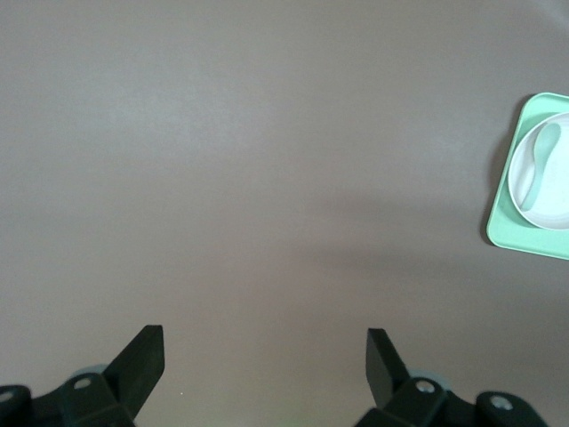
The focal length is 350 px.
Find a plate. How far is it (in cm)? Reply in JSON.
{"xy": [548, 213], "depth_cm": 59.7}
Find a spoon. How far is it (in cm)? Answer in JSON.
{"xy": [548, 137], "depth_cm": 57.7}
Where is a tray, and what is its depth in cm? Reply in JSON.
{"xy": [510, 231], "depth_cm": 60.4}
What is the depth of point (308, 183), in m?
0.591
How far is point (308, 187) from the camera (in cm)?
59.2
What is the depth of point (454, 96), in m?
0.572
